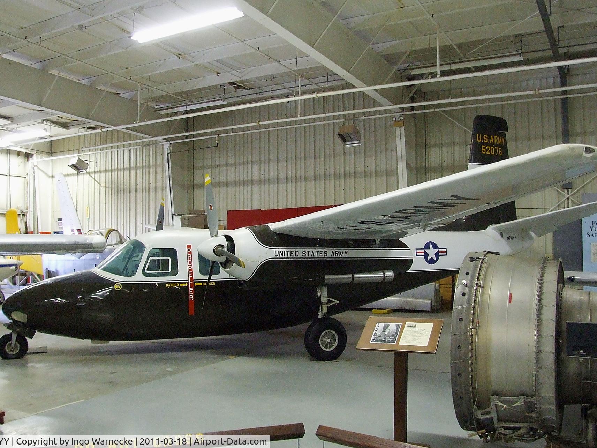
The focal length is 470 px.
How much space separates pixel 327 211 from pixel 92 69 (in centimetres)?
1191

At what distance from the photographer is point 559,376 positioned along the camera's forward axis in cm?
320

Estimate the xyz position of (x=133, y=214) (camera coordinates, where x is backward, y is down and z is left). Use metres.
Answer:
(-20.54, -0.40, 7.22)

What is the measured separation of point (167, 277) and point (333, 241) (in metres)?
2.75

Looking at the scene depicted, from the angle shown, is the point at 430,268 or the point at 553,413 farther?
the point at 430,268

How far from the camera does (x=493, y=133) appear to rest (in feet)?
29.8

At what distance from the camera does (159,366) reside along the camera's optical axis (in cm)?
705

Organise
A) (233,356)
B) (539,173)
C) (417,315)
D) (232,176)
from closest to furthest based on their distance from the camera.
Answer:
(539,173) < (233,356) < (417,315) < (232,176)

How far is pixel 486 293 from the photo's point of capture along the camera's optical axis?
3.43 m

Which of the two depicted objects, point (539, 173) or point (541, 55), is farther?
point (541, 55)

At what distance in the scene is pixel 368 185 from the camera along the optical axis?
1540cm

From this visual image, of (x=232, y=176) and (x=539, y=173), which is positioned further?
(x=232, y=176)

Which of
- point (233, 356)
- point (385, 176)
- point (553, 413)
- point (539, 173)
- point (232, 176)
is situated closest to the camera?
point (553, 413)

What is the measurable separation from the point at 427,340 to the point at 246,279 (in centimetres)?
354

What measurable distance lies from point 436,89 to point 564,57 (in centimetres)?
364

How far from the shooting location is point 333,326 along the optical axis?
7.49m

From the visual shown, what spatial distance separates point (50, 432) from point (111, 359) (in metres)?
3.29

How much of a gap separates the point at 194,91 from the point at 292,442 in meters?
15.1

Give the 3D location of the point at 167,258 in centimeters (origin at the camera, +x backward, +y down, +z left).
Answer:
(-765, 56, 214)

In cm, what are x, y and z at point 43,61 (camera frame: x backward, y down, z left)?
(-1409, -486, 761)

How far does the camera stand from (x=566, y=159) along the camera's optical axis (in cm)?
390

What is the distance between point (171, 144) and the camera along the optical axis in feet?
62.8

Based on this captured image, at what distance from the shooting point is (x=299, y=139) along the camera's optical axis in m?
16.7
